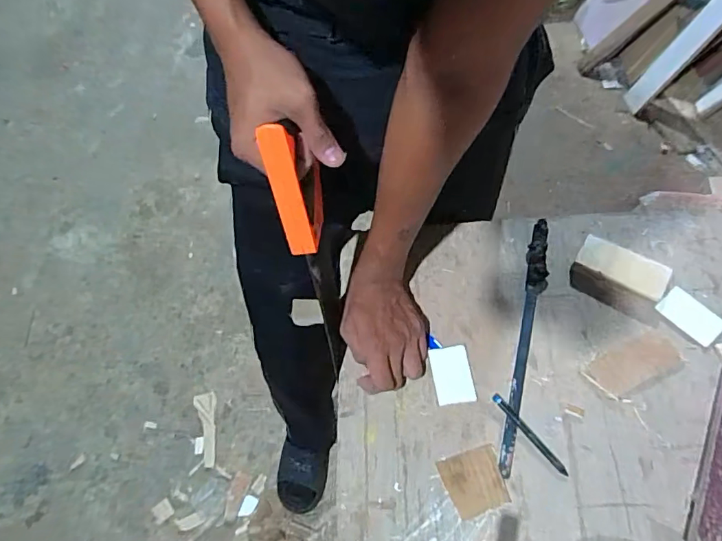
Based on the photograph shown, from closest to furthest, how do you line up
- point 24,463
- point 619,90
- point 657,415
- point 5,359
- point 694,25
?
point 657,415, point 24,463, point 5,359, point 694,25, point 619,90

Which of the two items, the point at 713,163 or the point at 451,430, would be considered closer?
the point at 451,430

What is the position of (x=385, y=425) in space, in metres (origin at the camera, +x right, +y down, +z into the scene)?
(0.026, 0.168, 0.526)

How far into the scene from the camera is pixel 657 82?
155.8 cm

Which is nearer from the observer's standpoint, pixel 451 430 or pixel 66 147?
pixel 451 430

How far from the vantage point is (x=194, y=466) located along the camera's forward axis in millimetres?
1169

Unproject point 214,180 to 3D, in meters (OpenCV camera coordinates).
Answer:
(-0.484, -0.297, 1.605)

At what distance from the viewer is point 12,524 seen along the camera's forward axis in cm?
111.6

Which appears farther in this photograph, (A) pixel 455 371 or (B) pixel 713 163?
(B) pixel 713 163

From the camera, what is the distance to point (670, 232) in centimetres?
60.7

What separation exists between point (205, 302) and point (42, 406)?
483 mm

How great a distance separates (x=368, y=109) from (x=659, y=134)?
1.506 metres

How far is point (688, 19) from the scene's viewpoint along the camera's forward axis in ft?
4.841

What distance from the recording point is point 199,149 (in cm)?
168.0

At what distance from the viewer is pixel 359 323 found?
0.527 meters

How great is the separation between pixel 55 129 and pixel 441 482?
1.870 metres

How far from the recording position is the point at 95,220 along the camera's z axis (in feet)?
5.086

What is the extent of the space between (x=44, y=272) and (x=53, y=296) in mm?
101

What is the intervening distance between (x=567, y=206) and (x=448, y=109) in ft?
4.375

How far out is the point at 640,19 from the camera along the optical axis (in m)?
1.589

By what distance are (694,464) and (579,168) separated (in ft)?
4.180

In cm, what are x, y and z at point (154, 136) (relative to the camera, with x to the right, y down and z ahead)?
(-73.5, -47.7, 172.3)

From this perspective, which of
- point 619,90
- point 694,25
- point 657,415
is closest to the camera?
point 657,415
